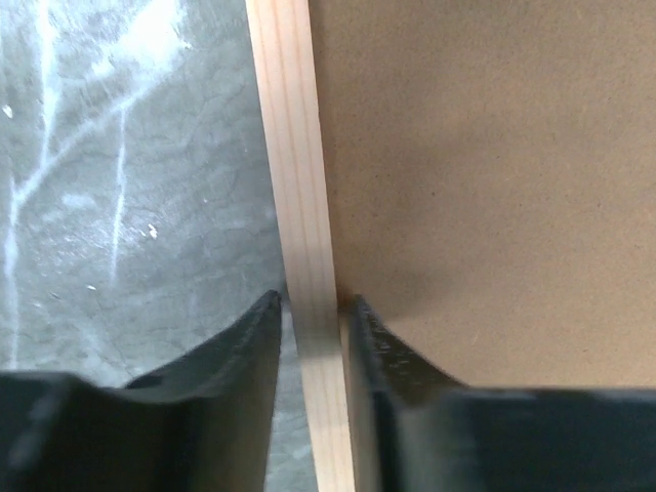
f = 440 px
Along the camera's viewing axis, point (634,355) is 18.2 centimetres out.
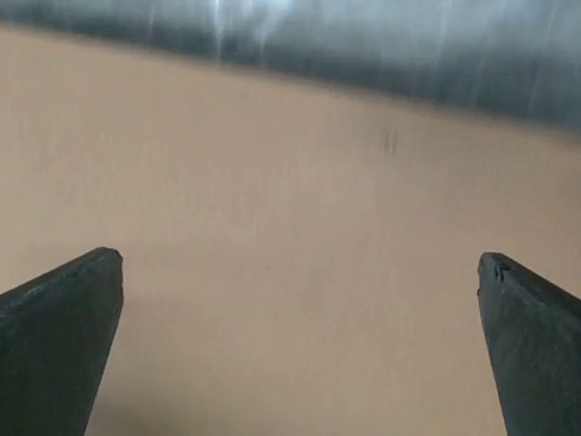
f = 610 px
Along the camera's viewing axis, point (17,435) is 10.3 centimetres out.
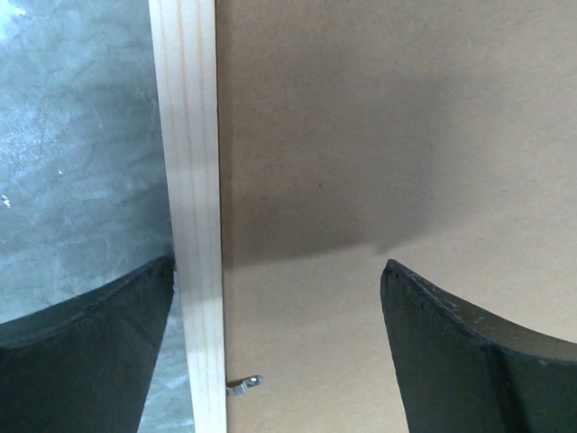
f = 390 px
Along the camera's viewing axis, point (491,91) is 13.8 centimetres out.
